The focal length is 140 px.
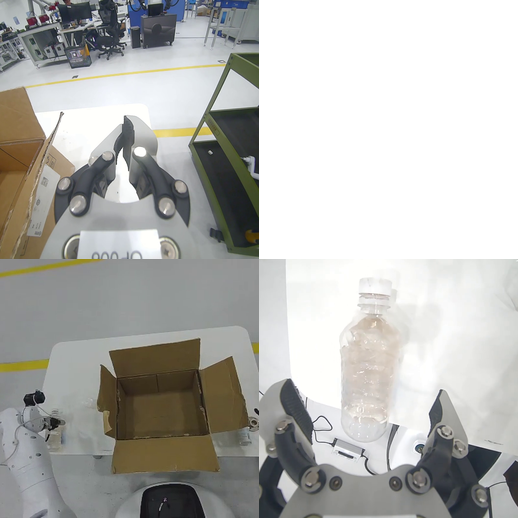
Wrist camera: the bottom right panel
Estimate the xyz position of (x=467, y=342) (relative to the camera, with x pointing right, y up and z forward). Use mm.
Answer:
(94, 55, 177)

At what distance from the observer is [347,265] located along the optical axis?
0.446 ft

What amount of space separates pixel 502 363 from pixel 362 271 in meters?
0.20

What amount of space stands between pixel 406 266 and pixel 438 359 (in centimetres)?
11.0

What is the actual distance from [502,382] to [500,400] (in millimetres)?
30

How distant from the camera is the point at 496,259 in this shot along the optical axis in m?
0.13

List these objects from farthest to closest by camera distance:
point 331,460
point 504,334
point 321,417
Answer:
point 331,460, point 321,417, point 504,334

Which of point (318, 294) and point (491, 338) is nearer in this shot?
point (318, 294)

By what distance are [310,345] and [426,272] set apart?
16.2cm

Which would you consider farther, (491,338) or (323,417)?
(323,417)

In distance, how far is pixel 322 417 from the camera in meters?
1.07

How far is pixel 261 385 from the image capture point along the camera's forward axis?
0.93 metres

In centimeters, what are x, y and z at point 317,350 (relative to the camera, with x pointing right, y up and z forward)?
(-9.8, 5.4, 18.4)

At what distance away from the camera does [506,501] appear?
151.4cm

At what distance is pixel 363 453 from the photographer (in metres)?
1.24

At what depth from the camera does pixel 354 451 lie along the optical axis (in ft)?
3.88

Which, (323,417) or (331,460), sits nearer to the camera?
(323,417)

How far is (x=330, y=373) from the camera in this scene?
203 mm

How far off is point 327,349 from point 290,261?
0.11 meters

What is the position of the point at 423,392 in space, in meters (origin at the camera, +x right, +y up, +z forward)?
(0.051, -0.005, 0.213)

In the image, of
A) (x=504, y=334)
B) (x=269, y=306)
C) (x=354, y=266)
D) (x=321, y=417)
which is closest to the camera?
(x=354, y=266)

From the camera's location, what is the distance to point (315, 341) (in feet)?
0.58

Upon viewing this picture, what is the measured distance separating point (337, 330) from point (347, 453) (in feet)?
4.08
